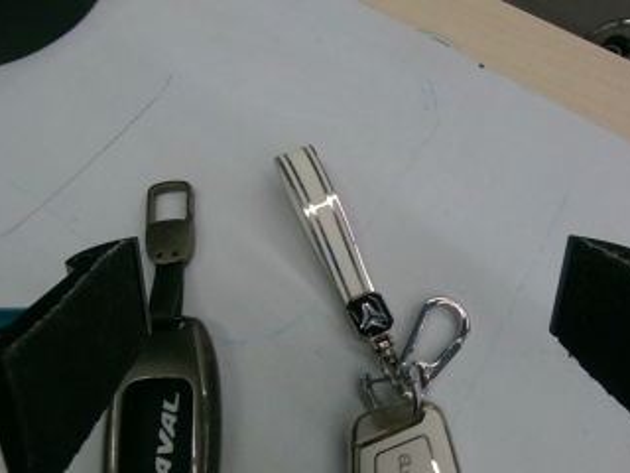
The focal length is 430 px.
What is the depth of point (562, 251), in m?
0.194
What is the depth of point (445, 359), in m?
0.171
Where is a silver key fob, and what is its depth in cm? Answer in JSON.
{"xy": [402, 444], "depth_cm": 14.7}
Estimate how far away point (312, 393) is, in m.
0.168
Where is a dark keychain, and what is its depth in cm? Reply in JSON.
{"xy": [166, 416], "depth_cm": 14.9}
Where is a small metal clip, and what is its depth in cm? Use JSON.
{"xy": [172, 233], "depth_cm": 18.6}
